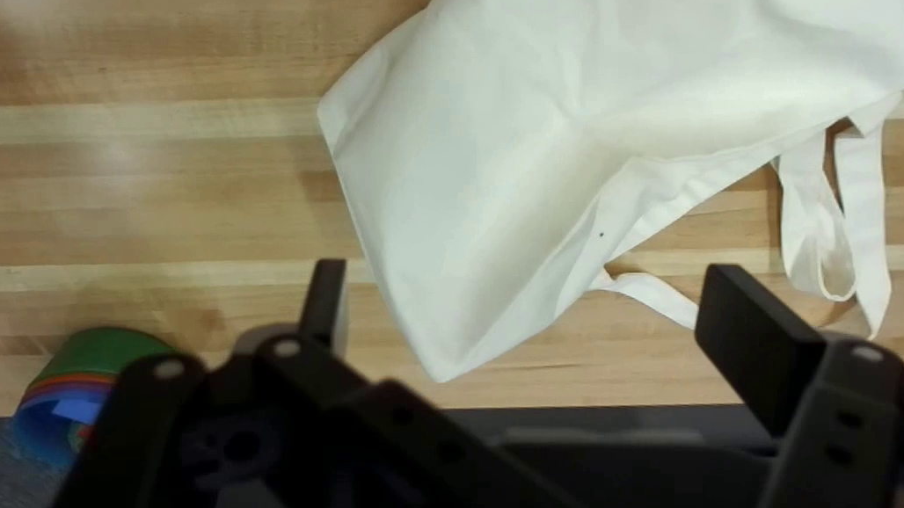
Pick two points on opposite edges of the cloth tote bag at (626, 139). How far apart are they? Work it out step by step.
Physical span ~ 31.9 cm
Edges: (325, 139), (880, 139)
Span in pixels = 880 - 325 = 555 px
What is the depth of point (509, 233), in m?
0.282
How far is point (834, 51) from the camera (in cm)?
25.7
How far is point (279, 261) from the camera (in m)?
0.445
